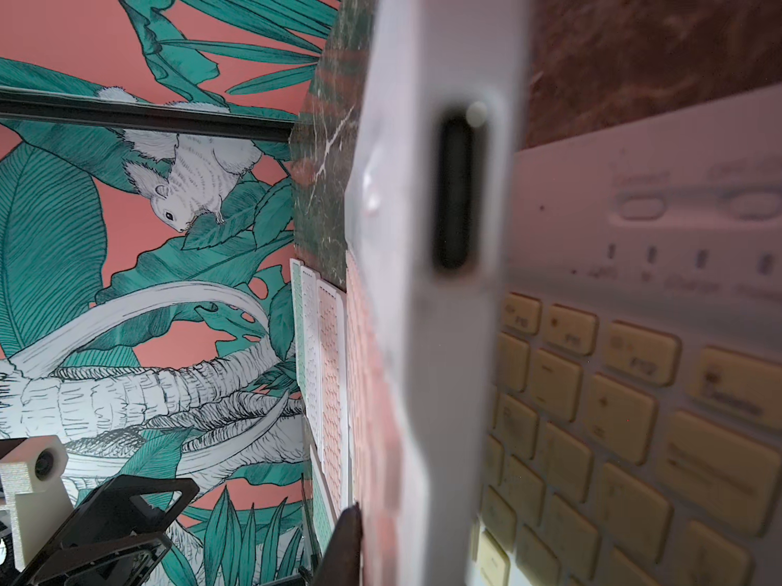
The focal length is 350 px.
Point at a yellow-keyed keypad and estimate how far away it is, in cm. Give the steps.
Position in the image: (637, 406)
Opposite edges: (604, 444), (629, 386)
Size in pixels = √((629 - 604)² + (444 - 386)²) = 63 px
Real size ≈ 1.4 cm
Distance from the camera = focal length × real size / size in pixels = 350 × 1.4 / 63 = 7.8 cm
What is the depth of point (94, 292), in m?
0.649
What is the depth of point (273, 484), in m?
0.838
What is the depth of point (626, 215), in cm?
7.3
